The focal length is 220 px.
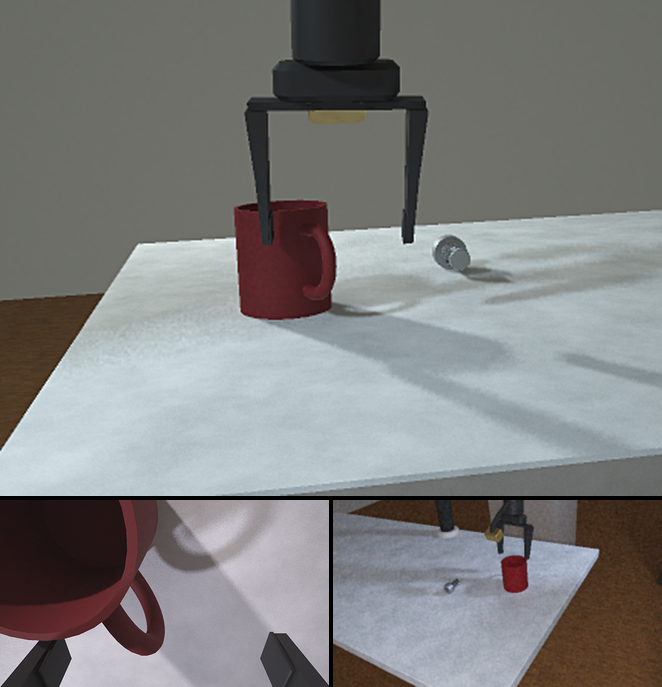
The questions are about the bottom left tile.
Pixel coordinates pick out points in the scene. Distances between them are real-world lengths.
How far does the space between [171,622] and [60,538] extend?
0.094 metres

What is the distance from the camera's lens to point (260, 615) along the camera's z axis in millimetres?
160

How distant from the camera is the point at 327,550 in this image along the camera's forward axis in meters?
0.140

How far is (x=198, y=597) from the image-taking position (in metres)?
0.157

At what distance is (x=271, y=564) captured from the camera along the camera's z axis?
0.475ft

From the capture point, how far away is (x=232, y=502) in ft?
0.430

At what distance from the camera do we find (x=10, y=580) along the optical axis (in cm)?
9.5

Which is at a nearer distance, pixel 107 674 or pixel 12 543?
pixel 12 543

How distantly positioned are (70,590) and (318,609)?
0.165m

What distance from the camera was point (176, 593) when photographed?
0.513 ft

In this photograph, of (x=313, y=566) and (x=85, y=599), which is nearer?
(x=85, y=599)

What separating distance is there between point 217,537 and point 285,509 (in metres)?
0.042

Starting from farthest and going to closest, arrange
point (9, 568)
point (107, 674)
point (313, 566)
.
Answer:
point (107, 674)
point (313, 566)
point (9, 568)

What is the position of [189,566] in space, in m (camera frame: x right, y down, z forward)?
(0.017, -0.018, 0.148)

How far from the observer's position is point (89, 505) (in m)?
0.132

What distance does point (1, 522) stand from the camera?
10.2 centimetres

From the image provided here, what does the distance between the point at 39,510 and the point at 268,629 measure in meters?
0.173

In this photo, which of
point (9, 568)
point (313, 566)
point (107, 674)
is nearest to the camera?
point (9, 568)

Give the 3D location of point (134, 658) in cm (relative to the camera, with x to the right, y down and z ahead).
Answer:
(-2.5, 5.3, 18.1)

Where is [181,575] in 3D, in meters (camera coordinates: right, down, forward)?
(0.012, -0.012, 0.151)

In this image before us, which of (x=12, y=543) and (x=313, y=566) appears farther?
(x=313, y=566)

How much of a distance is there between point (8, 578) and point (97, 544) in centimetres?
5.7

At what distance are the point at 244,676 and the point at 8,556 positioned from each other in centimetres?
18.4
